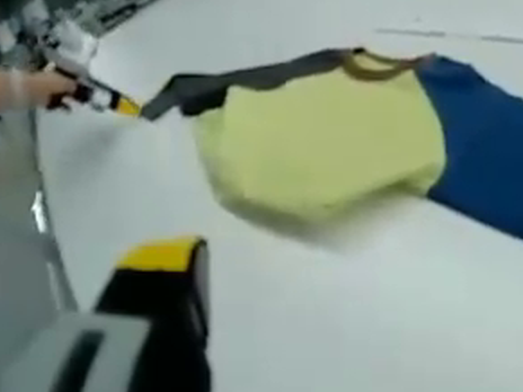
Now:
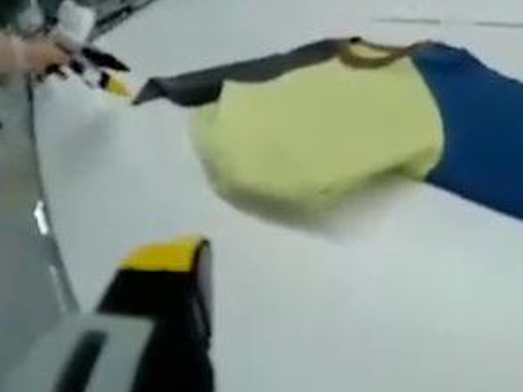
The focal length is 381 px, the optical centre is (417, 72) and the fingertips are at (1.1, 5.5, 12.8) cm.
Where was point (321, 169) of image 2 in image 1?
[324, 184]
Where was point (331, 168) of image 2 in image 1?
[334, 182]
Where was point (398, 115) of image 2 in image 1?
[400, 131]
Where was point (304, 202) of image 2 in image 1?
[308, 216]
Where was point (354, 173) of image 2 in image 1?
[357, 189]
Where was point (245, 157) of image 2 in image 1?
[249, 168]
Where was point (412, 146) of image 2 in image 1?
[414, 162]
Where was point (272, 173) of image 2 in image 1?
[275, 186]
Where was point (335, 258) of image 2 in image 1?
[338, 271]
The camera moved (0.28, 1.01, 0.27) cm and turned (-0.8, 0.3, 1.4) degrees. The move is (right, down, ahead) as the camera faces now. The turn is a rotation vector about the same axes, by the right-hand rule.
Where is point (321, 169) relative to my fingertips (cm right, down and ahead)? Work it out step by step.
Same point in image 1: (324, 184)
Lens distortion: small
Without the rotation = (324, 184) rotated by (0.8, -0.3, -1.4) degrees = (325, 181)
Disparity in y = 181 - 169 = 12 px
Pixels from centre = 181 - 72 = 109 px
Depth = (focal length * move down - pixels from centre * move ahead) / disparity = (381 * 1.01 - 109 * 0.27) / 12 = (384.81 - 29.43) / 12 = 355.38 / 12 = 29.6 cm
Right of the camera ~ -7.8 cm
Down from the camera ~ 7.9 cm
From the fingertips = (right, down, depth) - fingertips = (-7.8, 7.9, 29.6) - (1.1, 5.5, 12.8) = (-8.9, 2.4, 16.8) cm
Between the fingers? no
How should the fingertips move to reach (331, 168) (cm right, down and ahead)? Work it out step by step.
Same point in image 1: (334, 182)
Lens distortion: too large to triangulate
Depth by eye ~ 28.9 cm
Right of the camera ~ -6.8 cm
Down from the camera ~ 7.5 cm
From the fingertips = (right, down, depth) - fingertips = (-6.8, 7.5, 28.9) - (1.1, 5.5, 12.8) = (-7.9, 2.0, 16.1) cm
Between the fingers? no
